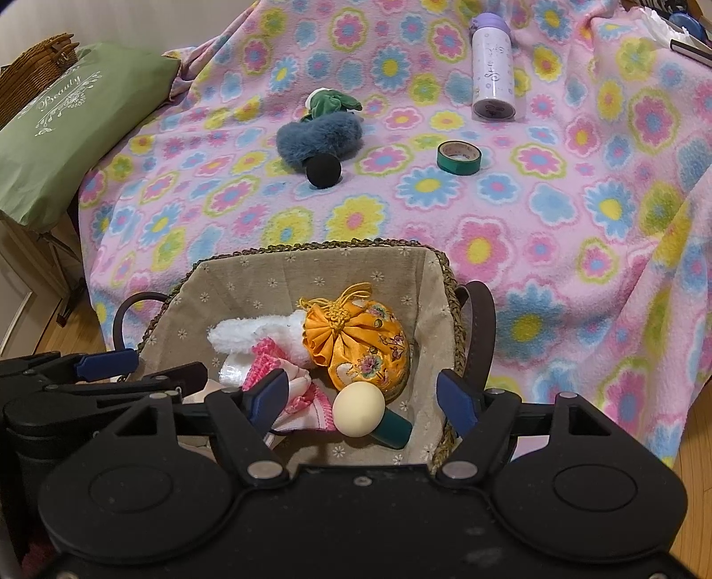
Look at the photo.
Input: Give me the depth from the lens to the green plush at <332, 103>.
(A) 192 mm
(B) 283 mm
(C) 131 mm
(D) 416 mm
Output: (D)
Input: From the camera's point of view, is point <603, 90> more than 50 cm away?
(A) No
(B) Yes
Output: (A)
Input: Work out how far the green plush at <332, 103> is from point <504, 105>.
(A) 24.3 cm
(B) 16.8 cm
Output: (A)
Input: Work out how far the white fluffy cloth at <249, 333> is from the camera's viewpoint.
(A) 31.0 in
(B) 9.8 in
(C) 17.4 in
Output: (B)
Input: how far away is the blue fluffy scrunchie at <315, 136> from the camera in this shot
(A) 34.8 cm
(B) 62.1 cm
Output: (A)
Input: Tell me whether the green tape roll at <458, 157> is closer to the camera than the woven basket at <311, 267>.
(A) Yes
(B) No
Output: (B)
